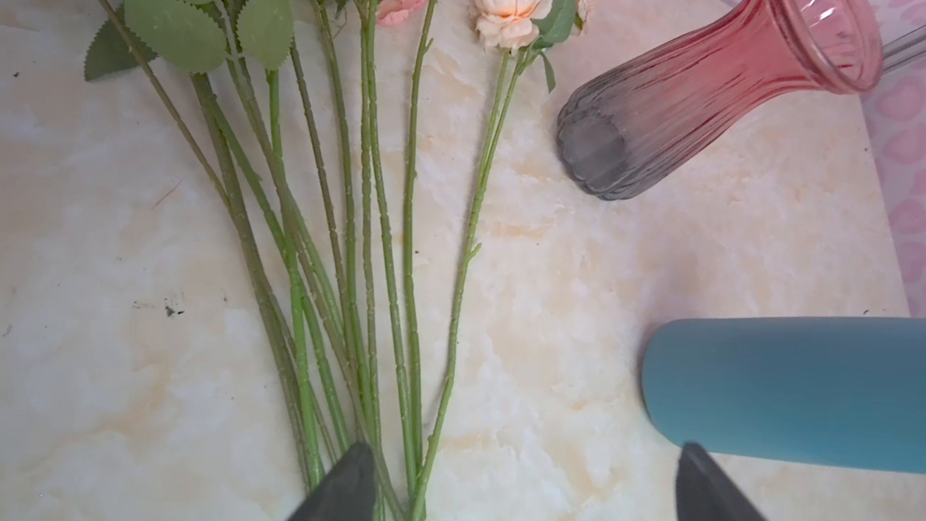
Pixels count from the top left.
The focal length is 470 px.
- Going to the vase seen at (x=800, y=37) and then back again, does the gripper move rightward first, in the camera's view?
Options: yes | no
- yes
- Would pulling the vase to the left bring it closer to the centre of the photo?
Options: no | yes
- yes
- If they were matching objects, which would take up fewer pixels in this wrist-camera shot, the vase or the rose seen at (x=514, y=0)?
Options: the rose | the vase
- the rose
